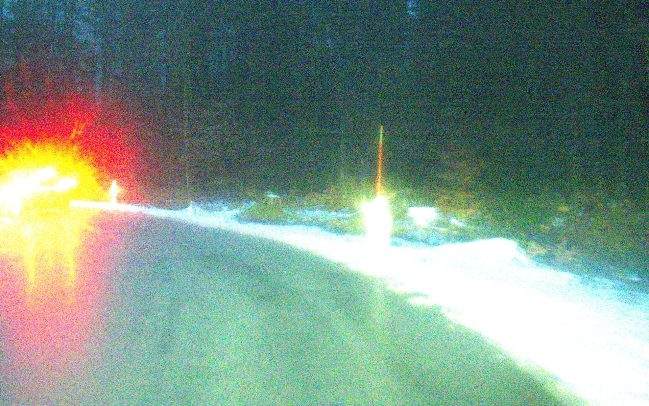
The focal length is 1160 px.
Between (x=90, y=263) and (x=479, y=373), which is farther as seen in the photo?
(x=90, y=263)

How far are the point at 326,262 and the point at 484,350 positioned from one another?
9.47 metres

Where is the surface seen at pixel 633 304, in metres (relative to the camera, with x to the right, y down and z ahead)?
(4.32, 1.46, 16.05)

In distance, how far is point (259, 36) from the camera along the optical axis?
5455 centimetres

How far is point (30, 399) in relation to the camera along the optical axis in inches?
309

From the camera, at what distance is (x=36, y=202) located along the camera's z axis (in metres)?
35.9

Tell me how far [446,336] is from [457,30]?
20396 millimetres

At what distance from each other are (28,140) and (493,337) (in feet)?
205

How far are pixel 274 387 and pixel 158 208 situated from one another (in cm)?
3928

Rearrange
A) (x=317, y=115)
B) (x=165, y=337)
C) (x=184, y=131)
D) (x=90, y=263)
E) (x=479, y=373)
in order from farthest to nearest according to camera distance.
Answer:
(x=317, y=115), (x=184, y=131), (x=90, y=263), (x=165, y=337), (x=479, y=373)

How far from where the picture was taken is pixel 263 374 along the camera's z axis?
8.74 m

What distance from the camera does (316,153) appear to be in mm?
63465

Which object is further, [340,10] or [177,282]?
[340,10]

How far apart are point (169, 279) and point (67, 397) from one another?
787 centimetres

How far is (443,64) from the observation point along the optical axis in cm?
2771

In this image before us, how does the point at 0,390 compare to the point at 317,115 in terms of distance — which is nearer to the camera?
the point at 0,390

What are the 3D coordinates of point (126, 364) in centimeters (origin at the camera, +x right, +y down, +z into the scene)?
(-153, 128, 903)

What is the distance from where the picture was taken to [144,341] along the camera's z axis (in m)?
10.1

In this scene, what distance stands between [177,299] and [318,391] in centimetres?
576

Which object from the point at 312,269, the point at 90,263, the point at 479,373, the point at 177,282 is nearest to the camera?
the point at 479,373

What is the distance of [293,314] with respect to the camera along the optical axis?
12.1 metres

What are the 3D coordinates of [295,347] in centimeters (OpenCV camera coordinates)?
(-23, 125, 982)

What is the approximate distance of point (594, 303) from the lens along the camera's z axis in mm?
15586
